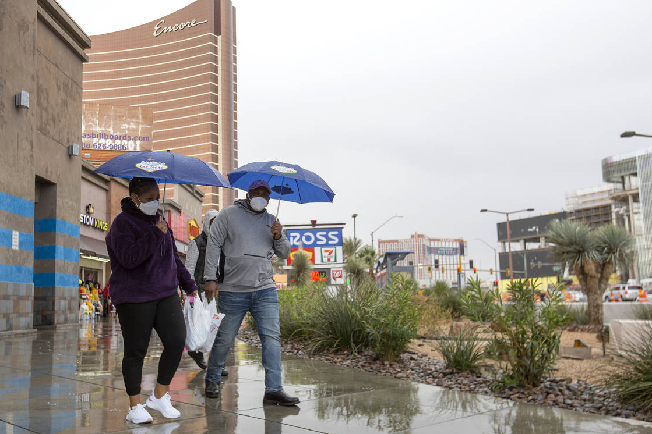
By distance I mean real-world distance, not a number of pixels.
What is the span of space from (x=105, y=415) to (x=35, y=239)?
1541cm

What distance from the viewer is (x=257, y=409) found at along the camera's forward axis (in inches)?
202

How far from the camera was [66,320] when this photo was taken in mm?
18694

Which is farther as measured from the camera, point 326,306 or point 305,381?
point 326,306

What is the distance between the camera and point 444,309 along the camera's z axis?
20.0 m

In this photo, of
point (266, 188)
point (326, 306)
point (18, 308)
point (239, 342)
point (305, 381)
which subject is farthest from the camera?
point (18, 308)

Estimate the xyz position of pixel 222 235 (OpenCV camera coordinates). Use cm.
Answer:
(-99, 18, 560)

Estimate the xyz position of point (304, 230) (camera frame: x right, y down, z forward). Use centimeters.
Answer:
(-167, 102, 4544)

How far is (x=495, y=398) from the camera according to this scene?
5.81 meters

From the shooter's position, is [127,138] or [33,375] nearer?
[33,375]

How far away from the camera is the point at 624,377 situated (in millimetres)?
5630

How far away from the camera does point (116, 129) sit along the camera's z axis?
4877cm

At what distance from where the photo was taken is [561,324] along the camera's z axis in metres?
6.36

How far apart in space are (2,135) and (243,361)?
30.5 ft

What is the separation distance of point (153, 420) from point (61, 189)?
51.2ft

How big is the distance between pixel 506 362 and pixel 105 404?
14.1 ft

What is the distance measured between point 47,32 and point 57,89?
174 cm

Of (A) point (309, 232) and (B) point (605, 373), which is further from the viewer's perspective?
(A) point (309, 232)

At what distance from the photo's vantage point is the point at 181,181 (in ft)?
16.9

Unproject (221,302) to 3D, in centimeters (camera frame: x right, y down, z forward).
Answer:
(-102, 83, 571)

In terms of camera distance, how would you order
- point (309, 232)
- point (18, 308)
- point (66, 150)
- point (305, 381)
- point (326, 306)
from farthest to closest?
point (309, 232), point (66, 150), point (18, 308), point (326, 306), point (305, 381)

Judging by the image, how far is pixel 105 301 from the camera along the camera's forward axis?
28.6 m

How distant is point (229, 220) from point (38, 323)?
1508 cm
